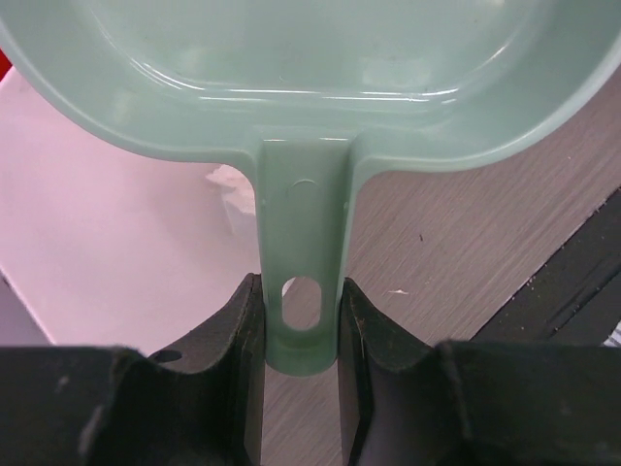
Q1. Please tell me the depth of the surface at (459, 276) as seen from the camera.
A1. 45.2 cm

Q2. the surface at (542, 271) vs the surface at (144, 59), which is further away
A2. The surface at (542, 271)

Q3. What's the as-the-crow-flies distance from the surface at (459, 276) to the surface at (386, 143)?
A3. 39.9 cm

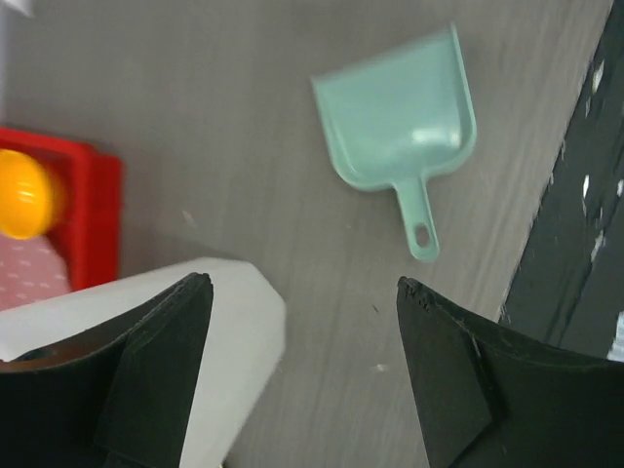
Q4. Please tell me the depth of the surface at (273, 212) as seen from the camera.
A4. 44.8 cm

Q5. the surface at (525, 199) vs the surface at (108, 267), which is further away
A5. The surface at (108, 267)

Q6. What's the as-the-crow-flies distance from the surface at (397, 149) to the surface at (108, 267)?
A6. 39.4 cm

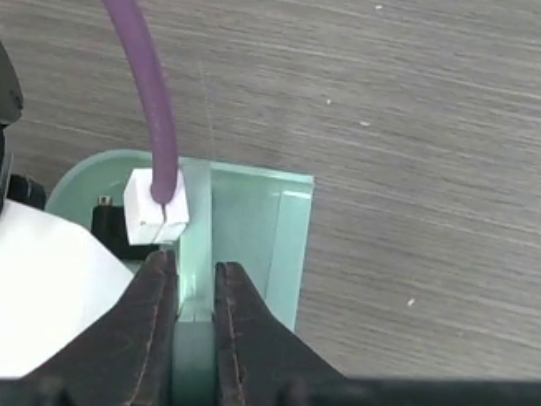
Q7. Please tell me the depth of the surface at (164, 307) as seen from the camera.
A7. 10.9 cm

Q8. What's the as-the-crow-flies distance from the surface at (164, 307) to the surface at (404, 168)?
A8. 23.6 cm

